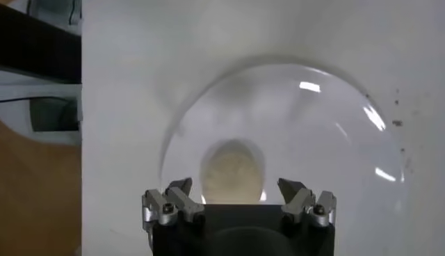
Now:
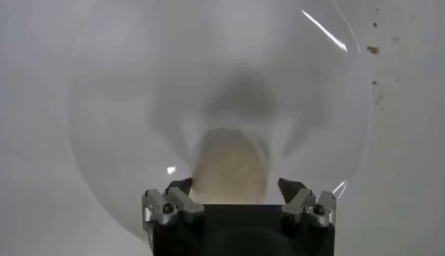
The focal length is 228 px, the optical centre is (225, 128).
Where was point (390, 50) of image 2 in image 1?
[412, 121]
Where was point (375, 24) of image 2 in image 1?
[396, 102]
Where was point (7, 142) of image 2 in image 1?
[111, 223]
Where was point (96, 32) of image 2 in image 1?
[178, 134]
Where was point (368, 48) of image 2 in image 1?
[393, 122]
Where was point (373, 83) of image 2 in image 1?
[401, 150]
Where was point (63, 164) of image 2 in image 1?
hidden
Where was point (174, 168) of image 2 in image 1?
hidden
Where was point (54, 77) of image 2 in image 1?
[145, 169]
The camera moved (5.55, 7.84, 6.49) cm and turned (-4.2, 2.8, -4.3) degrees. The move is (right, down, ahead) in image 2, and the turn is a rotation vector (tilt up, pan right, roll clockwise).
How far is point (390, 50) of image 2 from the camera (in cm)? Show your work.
Same point in image 1: (412, 121)
Lens distortion: small
With the camera's turn undone = (412, 121) rotated by (4.2, -2.8, 4.3) degrees = (395, 118)
Disparity in y = 118 - 50 = 68 px
Pixels from centre = 118 - 128 = -10 px
Depth = (focal length * move down - pixels from centre * move ahead) / disparity = (228 * 7.84 - (-10) * 6.49) / 68 = (1787.52 - (-64.9)) / 68 = 1852.42 / 68 = 27.2 cm
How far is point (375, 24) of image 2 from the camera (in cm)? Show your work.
Same point in image 1: (396, 102)
Lens distortion: small
With the camera's turn undone = (396, 102) rotated by (4.2, -2.8, 4.3) degrees = (383, 98)
Disparity in y = 98 - 24 = 74 px
Pixels from centre = 98 - 128 = -30 px
Depth = (focal length * move down - pixels from centre * move ahead) / disparity = (228 * 7.84 - (-30) * 6.49) / 74 = (1787.52 - (-194.7)) / 74 = 1982.22 / 74 = 26.8 cm
